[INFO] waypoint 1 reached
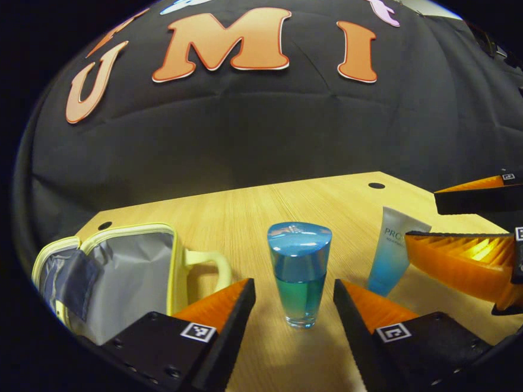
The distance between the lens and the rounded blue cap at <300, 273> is 10.0 cm.
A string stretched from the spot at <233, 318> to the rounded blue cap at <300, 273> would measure 5.0 cm.
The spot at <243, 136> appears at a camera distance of 49.3 cm.
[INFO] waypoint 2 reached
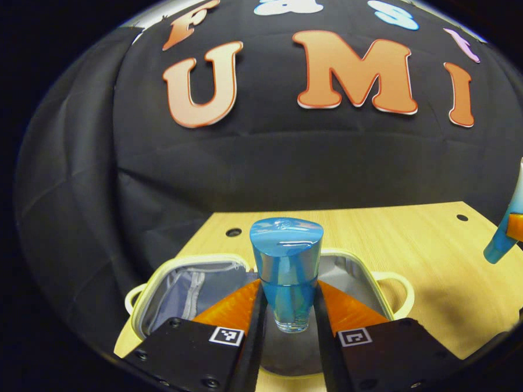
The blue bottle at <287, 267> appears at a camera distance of 9.0 cm.
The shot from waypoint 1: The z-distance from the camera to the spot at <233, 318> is 8.2 cm.
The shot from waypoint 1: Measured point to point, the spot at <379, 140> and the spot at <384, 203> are 32.8 cm apart.
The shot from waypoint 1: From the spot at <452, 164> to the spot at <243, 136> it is 113.7 cm.
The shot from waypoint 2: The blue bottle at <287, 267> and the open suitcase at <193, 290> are 33.5 cm apart.
